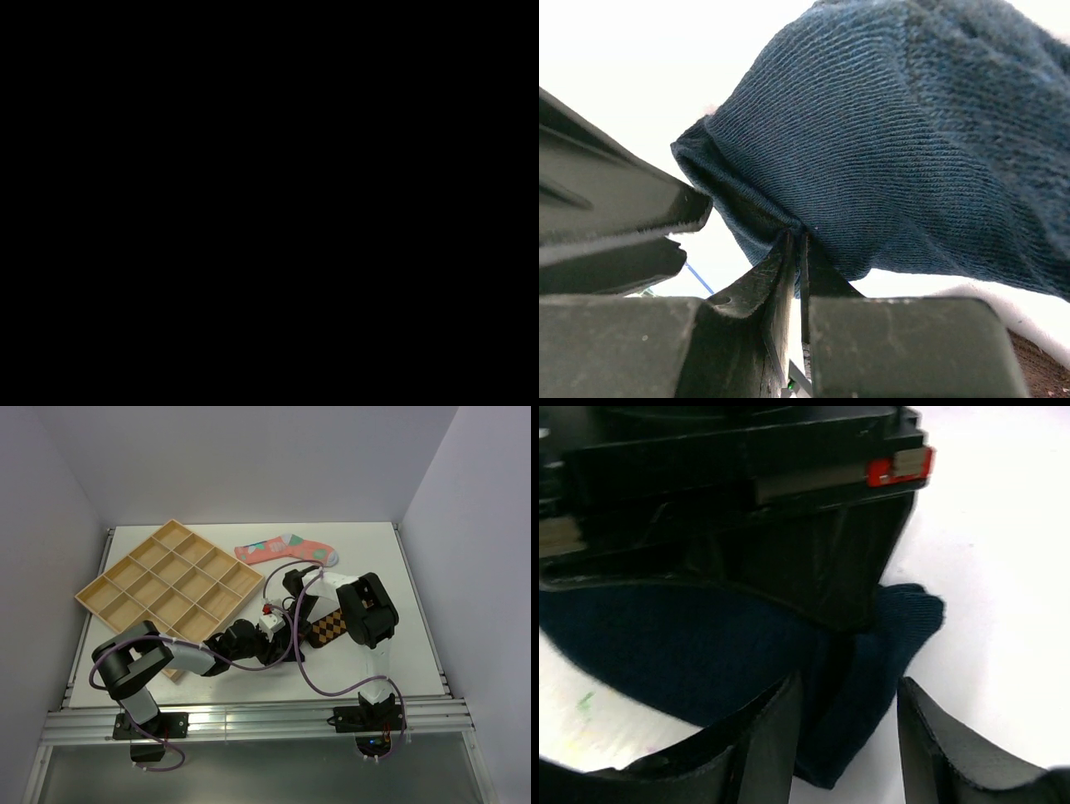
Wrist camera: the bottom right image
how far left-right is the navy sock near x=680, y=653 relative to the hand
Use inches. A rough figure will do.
3 inches to the left
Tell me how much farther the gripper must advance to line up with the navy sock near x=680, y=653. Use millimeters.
20 millimeters
